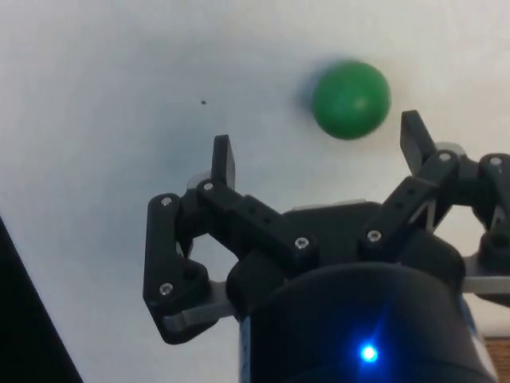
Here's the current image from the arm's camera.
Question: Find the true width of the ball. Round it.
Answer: 4 cm

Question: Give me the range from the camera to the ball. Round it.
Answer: 25 cm

